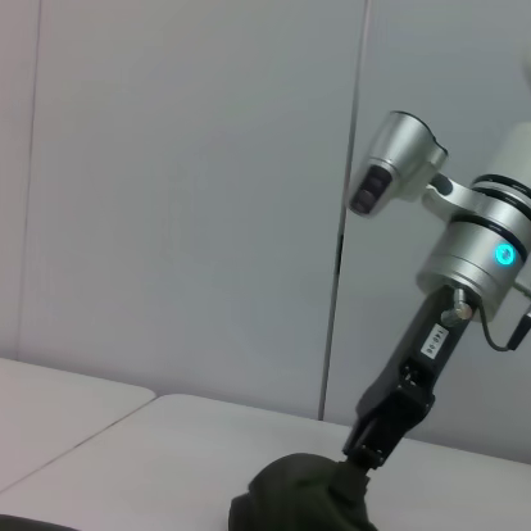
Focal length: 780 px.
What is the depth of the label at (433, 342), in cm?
52.8
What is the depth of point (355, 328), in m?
0.85
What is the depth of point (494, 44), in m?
0.79
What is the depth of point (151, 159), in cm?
89.3
